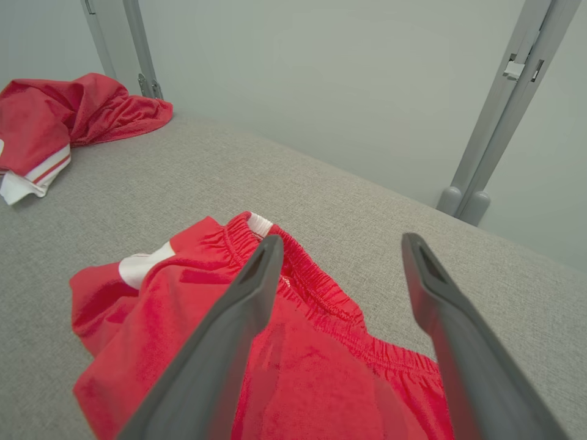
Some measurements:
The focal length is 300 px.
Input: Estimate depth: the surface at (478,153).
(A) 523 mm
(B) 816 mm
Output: A
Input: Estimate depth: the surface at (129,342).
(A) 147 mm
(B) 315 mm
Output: A
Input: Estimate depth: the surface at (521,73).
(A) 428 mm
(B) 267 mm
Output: A
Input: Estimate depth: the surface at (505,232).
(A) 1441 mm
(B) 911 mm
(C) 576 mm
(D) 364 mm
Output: C
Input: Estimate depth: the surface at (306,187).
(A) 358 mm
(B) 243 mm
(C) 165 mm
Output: A
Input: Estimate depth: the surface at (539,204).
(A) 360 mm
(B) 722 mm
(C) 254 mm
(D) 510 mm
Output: D
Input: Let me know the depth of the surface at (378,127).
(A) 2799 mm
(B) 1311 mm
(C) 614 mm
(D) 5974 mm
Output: C
